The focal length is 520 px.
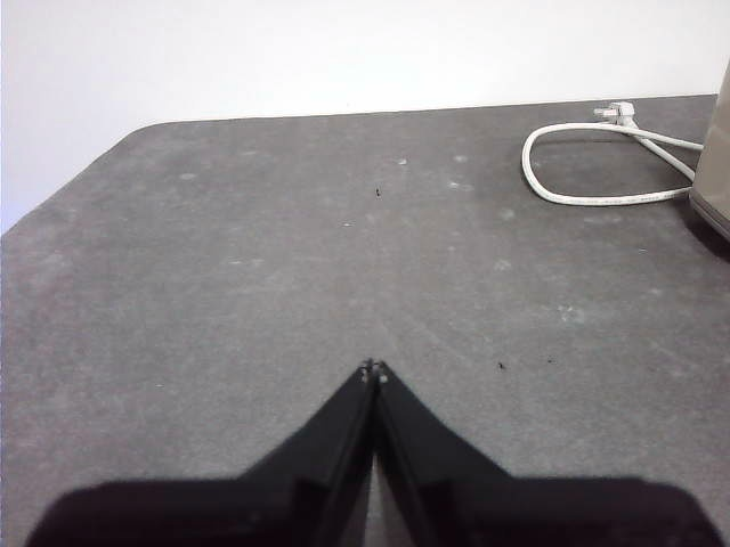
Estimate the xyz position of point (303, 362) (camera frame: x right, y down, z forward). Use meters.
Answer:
(-0.042, 0.054, 0.314)

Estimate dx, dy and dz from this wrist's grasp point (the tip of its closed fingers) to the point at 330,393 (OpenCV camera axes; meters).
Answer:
(-0.024, 0.041, 0.159)

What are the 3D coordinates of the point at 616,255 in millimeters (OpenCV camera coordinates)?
(184, -14, 393)

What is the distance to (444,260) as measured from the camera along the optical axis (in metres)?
0.403

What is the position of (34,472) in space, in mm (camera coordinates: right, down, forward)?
(-169, 99, 258)

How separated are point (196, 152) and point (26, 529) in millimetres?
496

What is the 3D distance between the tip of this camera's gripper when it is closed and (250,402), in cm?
17.7

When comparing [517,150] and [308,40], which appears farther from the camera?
[308,40]

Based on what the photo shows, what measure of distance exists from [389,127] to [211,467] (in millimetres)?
533

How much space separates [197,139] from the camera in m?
0.690

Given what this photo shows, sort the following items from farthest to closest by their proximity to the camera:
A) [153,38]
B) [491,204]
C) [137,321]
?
[153,38] → [491,204] → [137,321]

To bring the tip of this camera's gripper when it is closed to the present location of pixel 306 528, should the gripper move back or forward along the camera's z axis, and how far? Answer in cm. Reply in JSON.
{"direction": "back", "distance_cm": 7.2}

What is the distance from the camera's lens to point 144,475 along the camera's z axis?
0.253 meters

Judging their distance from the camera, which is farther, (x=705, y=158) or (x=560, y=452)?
(x=705, y=158)

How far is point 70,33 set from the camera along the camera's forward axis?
0.695m

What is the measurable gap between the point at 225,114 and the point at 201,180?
0.763 ft

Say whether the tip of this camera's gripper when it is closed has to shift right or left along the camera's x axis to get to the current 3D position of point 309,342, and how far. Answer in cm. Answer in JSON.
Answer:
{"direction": "left", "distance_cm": 4.1}

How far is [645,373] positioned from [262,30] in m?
0.635

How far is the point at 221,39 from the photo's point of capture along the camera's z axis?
70.4 centimetres

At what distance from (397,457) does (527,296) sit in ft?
0.943

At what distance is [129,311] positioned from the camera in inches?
14.43

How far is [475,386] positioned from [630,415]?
0.079 m

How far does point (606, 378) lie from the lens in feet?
0.952

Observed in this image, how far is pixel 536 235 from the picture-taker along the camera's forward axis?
427 mm

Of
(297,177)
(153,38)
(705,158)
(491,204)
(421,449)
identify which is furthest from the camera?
(153,38)

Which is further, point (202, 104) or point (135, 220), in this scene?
point (202, 104)

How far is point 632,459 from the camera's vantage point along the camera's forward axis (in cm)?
24.7
